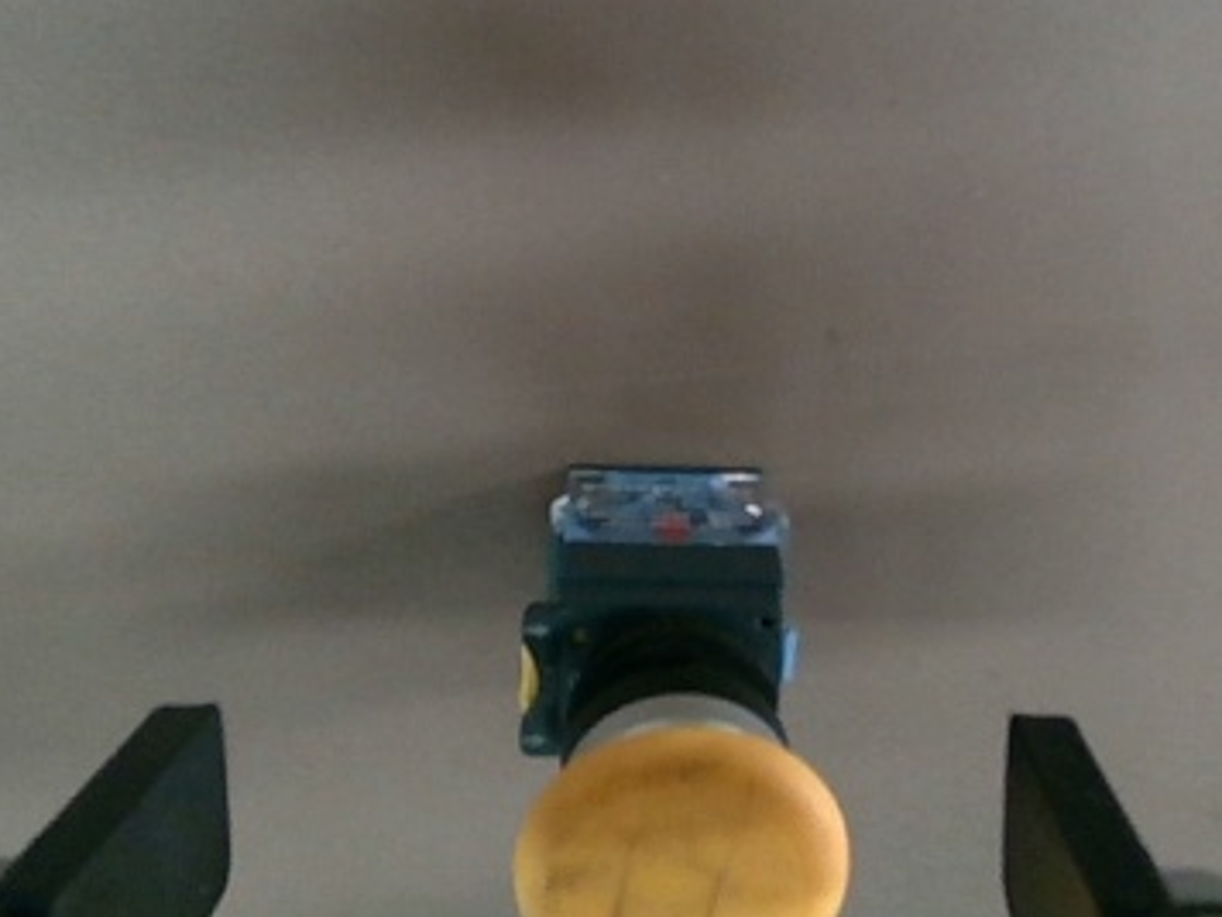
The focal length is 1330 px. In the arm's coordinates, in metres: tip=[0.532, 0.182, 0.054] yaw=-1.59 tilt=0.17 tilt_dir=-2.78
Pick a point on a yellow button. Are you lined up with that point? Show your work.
Yellow button: pixel (688, 853)
Where the gripper would land: (628, 750)
Gap right in the picture ≈ 0.007 m
Gap up in the picture ≈ -0.003 m
Picture right, in the arm's axes = (cos(yaw), sin(yaw)) = (cos(-1.59), sin(-1.59)) = (-0.019, -1.000)
Picture up, in the arm's axes = (-sin(yaw), cos(yaw)) = (1.000, -0.019)
Move = gap right × picture right + gap up × picture up = 0.007 × (-0.019, -1.000) + (-0.003) × (1.000, -0.019) = (-0.003, -0.007) m
Goal = tip + move = (0.532, 0.182) + (-0.003, -0.007) = (0.529, 0.175) m
Length of the move = √((-0.003)² + (-0.007)²) = 0.008 m
Lined up (within 0.02 m)? 0.008 < 0.02, so yes
